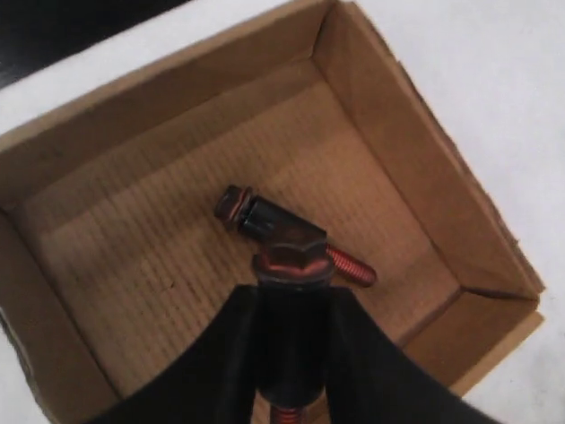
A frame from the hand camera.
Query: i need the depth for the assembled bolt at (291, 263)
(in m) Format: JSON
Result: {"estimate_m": 0.104}
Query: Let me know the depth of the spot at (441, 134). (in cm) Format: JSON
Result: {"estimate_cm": 17.7}
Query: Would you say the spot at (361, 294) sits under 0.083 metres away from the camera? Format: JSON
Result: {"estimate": false}
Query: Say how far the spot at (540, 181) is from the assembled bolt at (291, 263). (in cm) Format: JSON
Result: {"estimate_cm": 18.4}
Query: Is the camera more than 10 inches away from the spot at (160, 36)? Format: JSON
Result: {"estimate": false}
